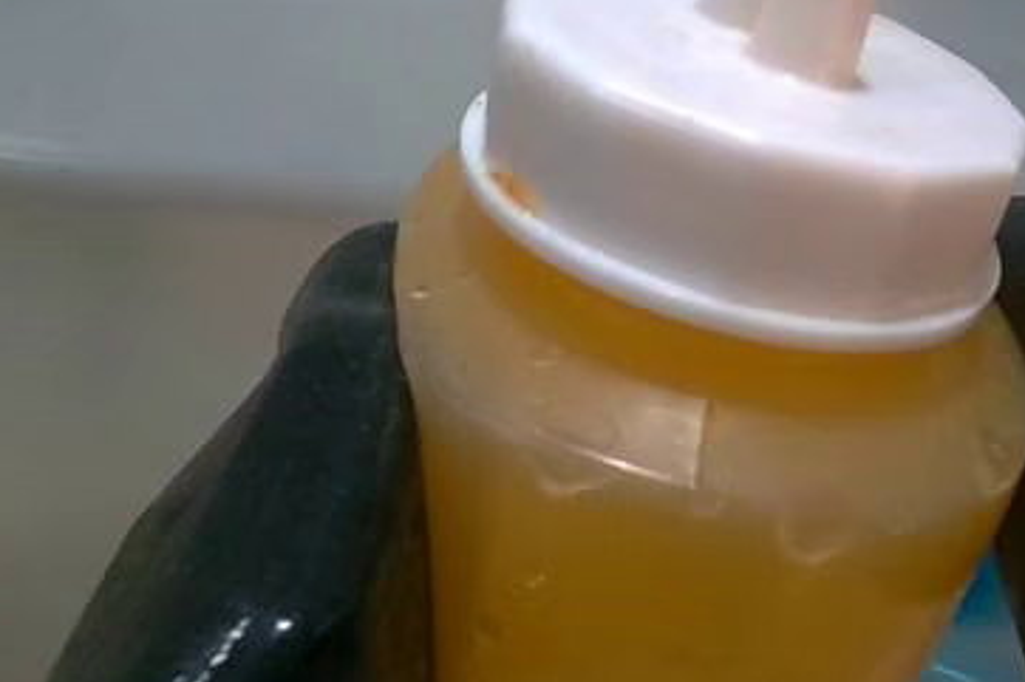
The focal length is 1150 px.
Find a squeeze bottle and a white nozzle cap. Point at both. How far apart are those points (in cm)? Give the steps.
Squeeze bottle: pixel (726, 403), depth ≈ 6.2 cm
White nozzle cap: pixel (740, 154), depth ≈ 5.8 cm
Difference in the image plane ≈ 1.3 cm
Depth difference = 6.2 − 5.8 = 0.4 cm
Total distance = √(difference in the image plane² + depth difference²) = √(1.3² + 0.4²) = 1.4 cm
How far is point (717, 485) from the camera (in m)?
0.060
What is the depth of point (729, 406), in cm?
6.2
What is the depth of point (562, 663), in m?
0.067
